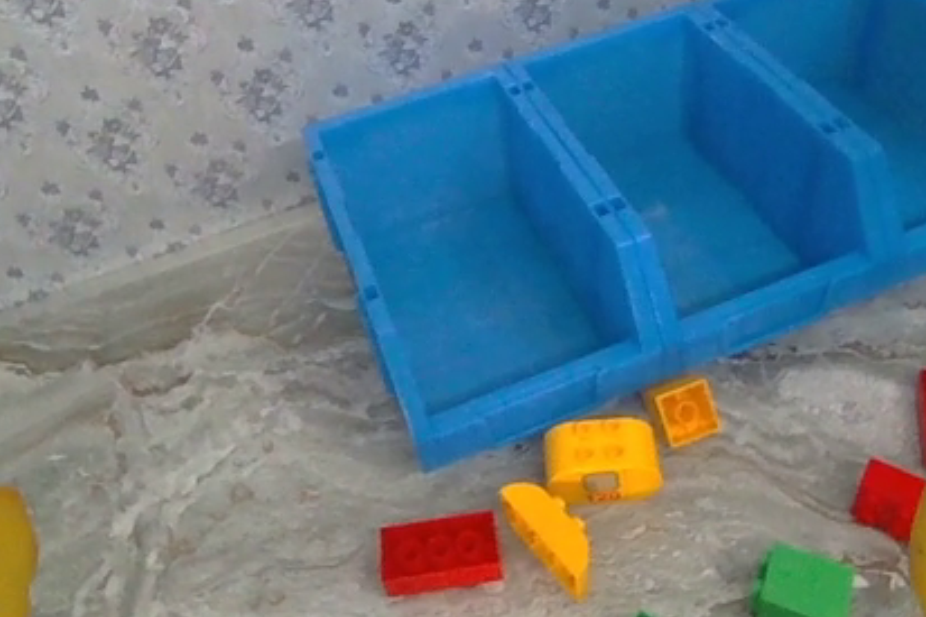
To tow the green brick seen at (806, 591) toward the nearer side edge of the picture, do you pull it left?
no
If the camera image were accidentally flipped horizontally twice, which side of the gripper would the green brick seen at (806, 591) be on, left or right?
right
